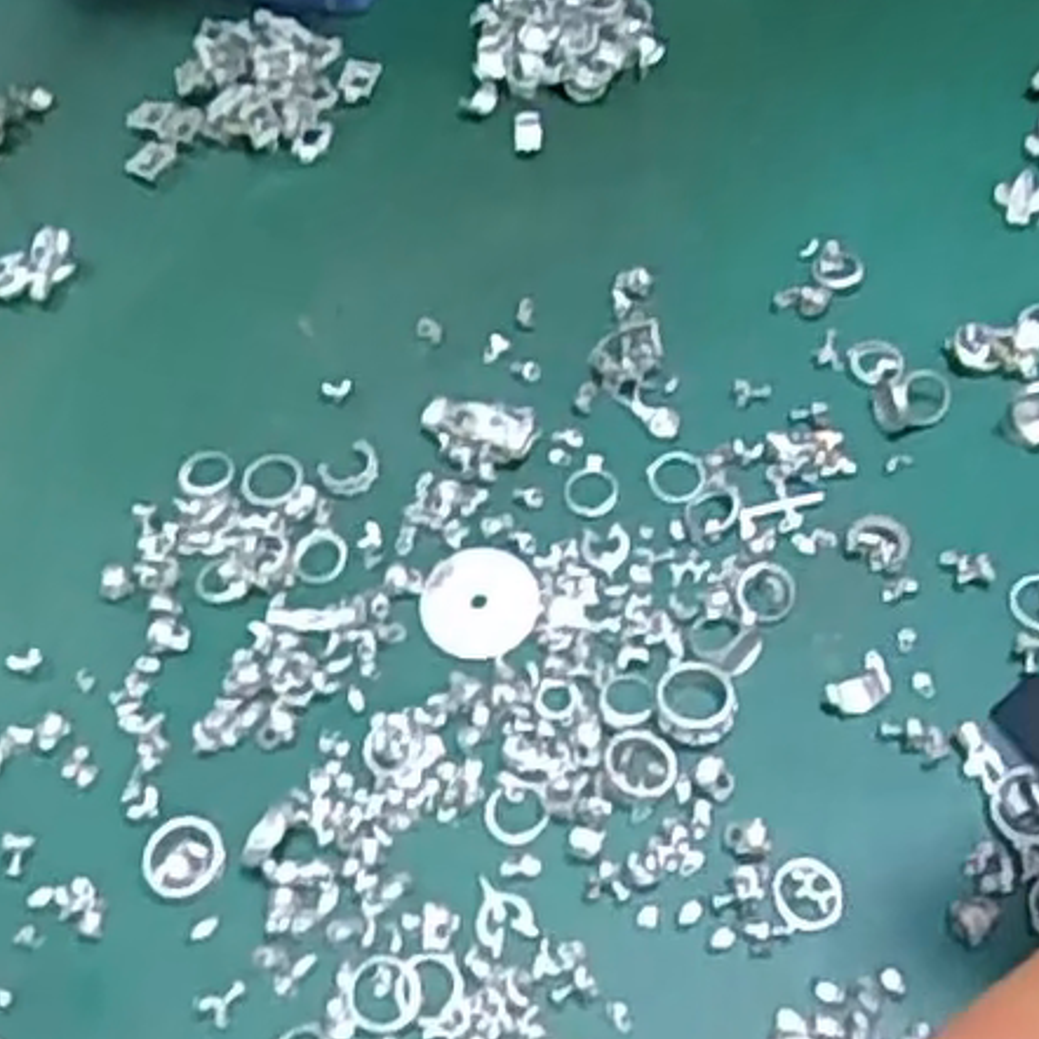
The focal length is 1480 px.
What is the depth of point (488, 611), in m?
0.537
